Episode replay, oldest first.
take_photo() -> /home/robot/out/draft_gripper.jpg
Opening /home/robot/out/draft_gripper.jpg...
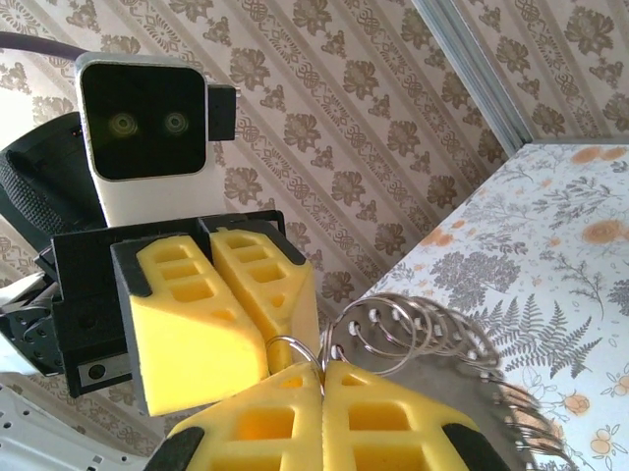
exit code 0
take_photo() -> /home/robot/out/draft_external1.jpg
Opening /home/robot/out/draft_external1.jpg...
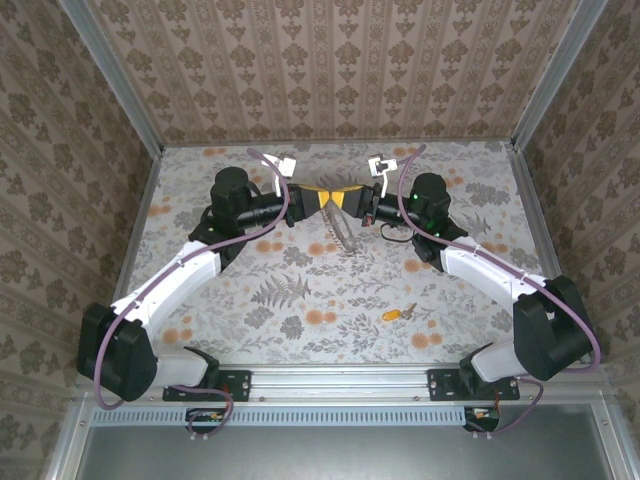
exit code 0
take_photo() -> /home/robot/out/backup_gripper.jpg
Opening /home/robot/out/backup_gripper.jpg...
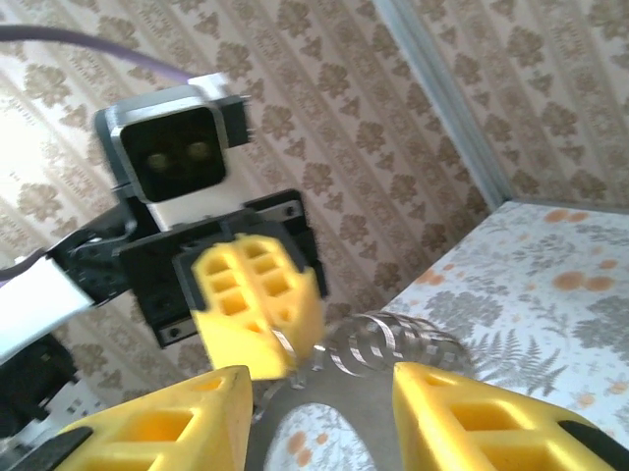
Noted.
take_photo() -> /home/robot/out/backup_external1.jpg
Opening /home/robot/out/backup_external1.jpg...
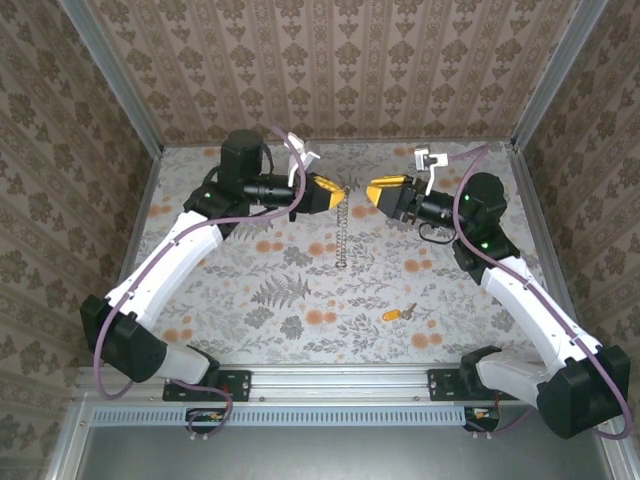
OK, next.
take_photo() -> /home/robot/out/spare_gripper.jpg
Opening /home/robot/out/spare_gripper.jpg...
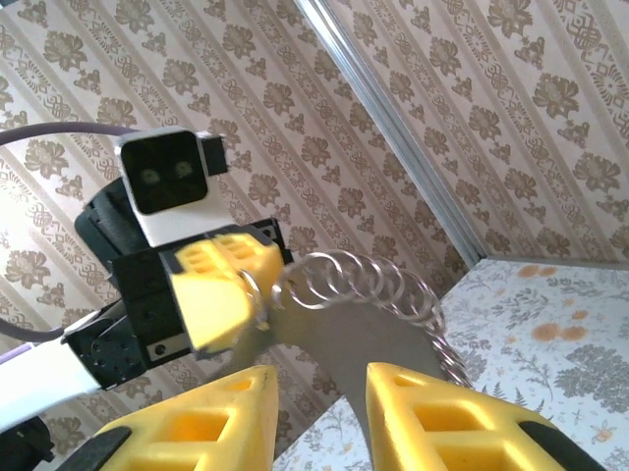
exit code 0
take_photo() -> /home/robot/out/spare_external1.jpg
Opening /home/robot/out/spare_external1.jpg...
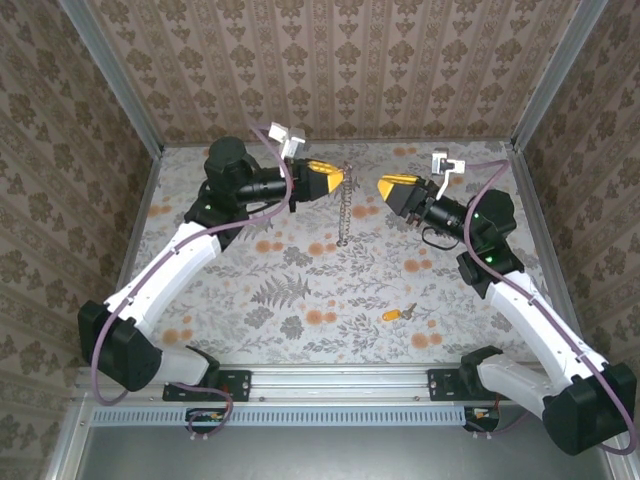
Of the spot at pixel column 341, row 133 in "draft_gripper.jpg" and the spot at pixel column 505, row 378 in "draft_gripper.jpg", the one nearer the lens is the spot at pixel column 505, row 378 in "draft_gripper.jpg".
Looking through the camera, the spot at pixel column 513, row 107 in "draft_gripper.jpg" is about 72.8 centimeters away.
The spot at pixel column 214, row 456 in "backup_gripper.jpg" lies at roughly 6.4 centimeters from the camera.
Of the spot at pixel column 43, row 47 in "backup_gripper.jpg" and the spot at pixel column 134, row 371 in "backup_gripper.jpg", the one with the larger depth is the spot at pixel column 134, row 371 in "backup_gripper.jpg".
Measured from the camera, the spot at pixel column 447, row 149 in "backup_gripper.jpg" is 85.5 centimeters away.
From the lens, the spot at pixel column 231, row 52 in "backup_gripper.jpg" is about 70.6 centimeters away.
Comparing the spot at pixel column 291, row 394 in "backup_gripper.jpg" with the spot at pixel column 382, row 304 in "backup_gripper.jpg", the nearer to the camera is the spot at pixel column 291, row 394 in "backup_gripper.jpg".
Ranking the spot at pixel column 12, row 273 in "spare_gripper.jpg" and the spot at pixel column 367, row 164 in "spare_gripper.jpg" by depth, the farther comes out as the spot at pixel column 367, row 164 in "spare_gripper.jpg".
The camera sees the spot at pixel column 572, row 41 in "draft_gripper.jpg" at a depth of 53.5 centimeters.
